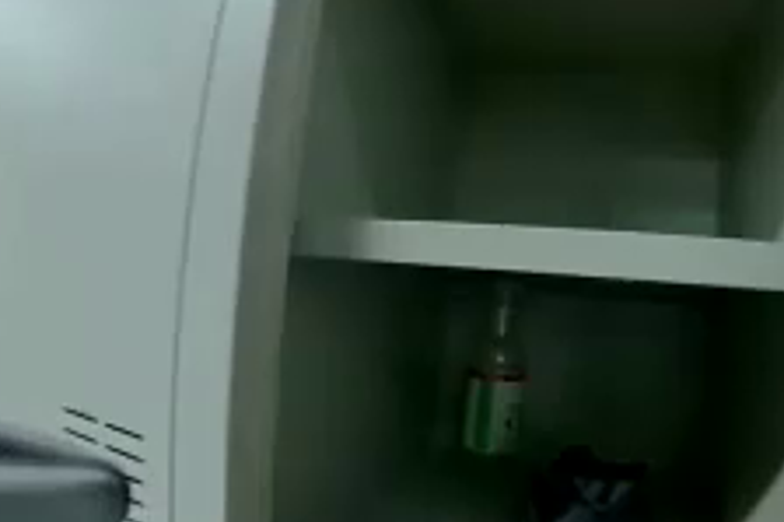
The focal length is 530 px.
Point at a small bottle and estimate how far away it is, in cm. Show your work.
Location: (498, 376)
Edges: (493, 317), (493, 453)
Span in pixels = 453 - 317 = 136 px
Physical span ~ 13.7 cm
Depth = focal length * physical span / span in pixels = 530 * 13.7 / 136 = 53.4 cm
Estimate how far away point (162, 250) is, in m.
0.21
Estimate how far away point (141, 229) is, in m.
0.22
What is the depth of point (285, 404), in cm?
25.3
